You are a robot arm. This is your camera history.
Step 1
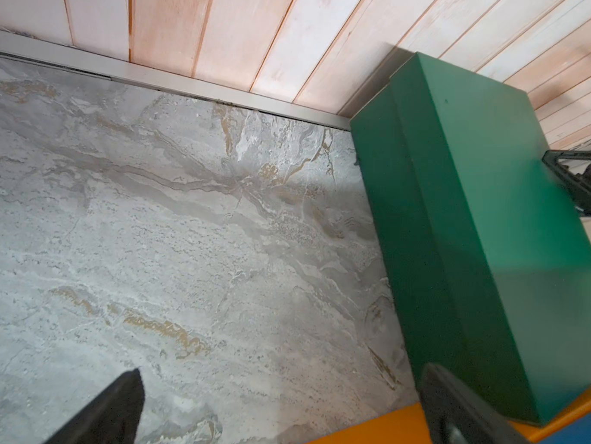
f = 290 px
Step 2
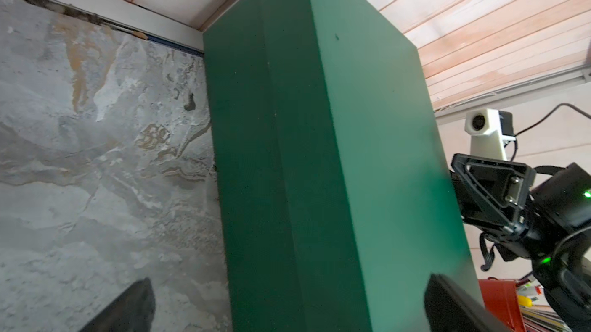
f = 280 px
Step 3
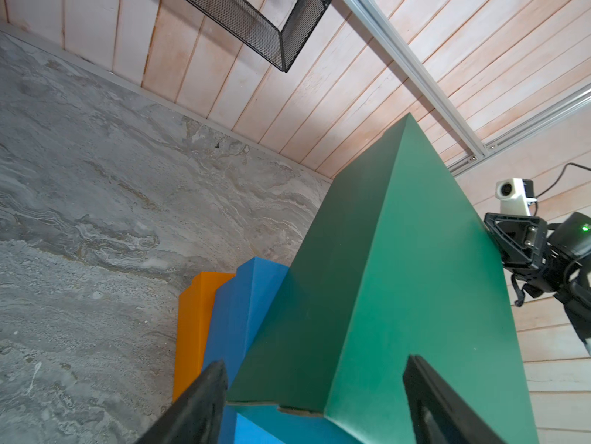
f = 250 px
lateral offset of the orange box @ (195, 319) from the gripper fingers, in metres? Left: 0.154 m.
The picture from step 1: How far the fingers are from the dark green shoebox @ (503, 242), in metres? 0.275 m.
